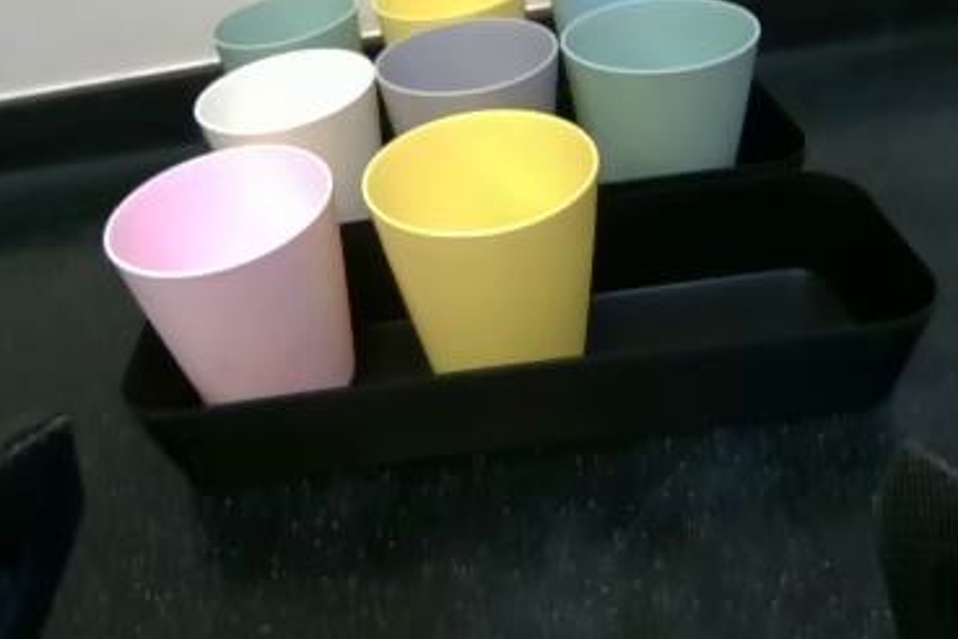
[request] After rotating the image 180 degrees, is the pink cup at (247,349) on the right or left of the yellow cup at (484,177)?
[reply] right
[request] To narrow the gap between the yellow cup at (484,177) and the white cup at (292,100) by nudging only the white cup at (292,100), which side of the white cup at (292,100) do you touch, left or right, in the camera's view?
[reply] left
